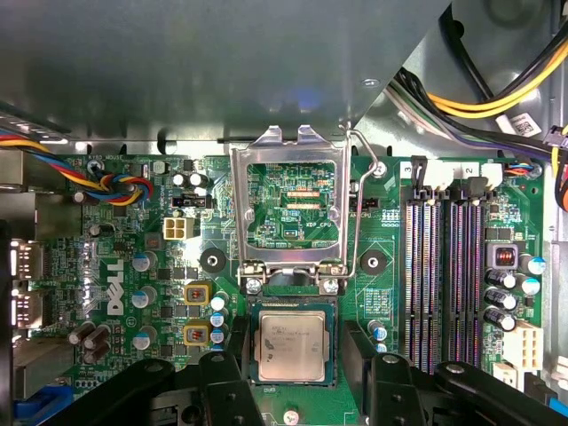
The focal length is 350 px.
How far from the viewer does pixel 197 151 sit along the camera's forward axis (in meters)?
0.17

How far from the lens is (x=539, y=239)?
163mm

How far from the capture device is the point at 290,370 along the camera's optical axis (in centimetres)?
15.9

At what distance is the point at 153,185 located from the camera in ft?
0.54

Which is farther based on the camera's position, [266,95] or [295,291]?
[295,291]

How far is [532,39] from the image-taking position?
172mm

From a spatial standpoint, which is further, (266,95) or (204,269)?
(204,269)

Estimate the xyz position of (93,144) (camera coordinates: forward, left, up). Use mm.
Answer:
(173, 94, 38)

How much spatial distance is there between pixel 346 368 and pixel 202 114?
0.11m

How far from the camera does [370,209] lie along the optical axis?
160 mm

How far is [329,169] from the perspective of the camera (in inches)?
6.43

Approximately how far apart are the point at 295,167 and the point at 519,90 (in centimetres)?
8.9

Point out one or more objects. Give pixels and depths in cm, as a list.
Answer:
- cpu (290,347): 15.8 cm

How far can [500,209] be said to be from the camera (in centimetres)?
16.3

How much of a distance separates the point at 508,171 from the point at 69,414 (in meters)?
0.18

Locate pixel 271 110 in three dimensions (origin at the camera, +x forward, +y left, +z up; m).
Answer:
(0.122, 0.004, 0.038)

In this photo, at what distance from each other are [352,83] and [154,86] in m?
0.06

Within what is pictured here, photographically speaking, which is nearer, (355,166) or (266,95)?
(266,95)
